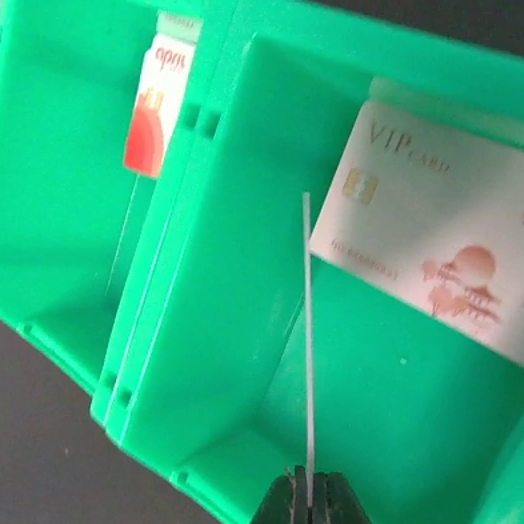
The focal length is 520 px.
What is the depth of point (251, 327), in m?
0.19
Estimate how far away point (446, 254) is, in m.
0.15
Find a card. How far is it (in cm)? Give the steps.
Position in the image: (464, 224)
Edges: (420, 310), (503, 144)
Size in pixels = sqrt((503 - 420)^2 + (310 - 144)^2) = 186 px
True size ≈ 5.2 cm
Distance = focal length * true size / size in pixels = 520 * 5.2 / 186 = 14.5 cm
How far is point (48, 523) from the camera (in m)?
0.35
